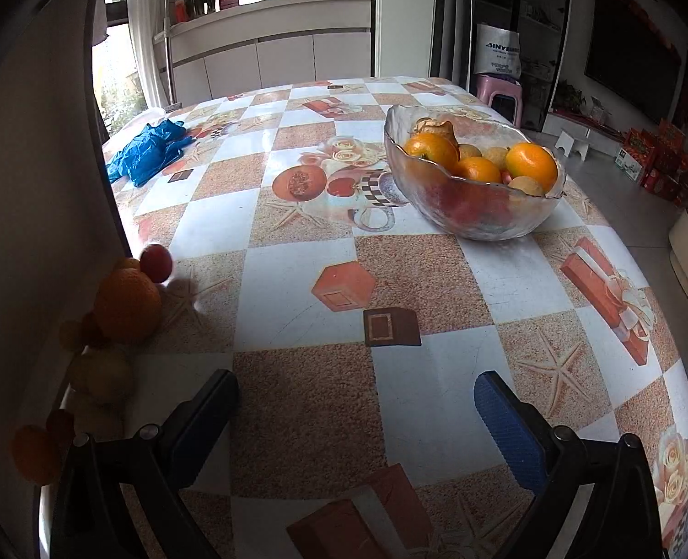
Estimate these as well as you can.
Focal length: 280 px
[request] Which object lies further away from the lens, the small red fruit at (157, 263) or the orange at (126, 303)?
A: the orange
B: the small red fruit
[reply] B
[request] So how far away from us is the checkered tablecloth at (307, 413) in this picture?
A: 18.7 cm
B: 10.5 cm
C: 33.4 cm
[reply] B
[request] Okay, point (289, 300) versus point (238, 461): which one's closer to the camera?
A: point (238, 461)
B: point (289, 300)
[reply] A
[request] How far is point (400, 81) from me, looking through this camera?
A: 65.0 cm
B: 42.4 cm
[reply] B
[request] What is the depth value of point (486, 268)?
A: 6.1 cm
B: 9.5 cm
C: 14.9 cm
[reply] C
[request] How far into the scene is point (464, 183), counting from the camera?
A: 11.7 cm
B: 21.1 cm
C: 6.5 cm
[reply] A
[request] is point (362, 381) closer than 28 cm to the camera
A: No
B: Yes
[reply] B
